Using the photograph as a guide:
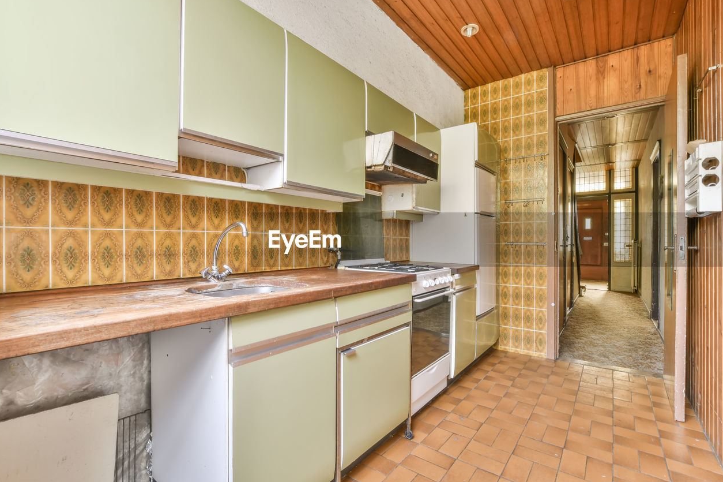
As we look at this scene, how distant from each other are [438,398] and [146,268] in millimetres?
2016

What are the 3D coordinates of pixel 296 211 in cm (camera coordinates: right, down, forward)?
(-40, -18, 209)

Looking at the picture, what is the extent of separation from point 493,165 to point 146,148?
304cm

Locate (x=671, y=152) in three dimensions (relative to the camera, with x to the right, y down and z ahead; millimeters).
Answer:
(2198, -629, 2374)

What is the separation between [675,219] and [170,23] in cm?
301

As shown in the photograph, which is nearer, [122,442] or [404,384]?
[122,442]

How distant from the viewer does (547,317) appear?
3.26 metres

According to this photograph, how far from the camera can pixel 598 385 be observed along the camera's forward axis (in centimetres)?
264

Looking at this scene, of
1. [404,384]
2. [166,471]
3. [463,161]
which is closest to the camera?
[166,471]

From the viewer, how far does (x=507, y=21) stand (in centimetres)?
268

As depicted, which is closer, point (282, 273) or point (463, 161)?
point (282, 273)

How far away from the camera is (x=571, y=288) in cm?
544

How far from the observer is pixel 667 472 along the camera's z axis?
5.38 feet

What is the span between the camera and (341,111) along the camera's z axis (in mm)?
1873

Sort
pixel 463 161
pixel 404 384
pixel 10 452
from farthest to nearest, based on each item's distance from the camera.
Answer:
pixel 463 161, pixel 404 384, pixel 10 452

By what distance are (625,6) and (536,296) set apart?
8.04ft

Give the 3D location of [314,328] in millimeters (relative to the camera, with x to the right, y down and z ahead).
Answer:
(-186, 347, 1327)

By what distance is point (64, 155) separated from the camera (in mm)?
1007

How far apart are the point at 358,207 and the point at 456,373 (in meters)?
1.44

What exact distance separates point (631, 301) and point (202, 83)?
765 cm

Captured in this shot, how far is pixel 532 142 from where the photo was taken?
3.37 meters

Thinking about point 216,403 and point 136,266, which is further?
point 136,266

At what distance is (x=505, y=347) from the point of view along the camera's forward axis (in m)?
3.49
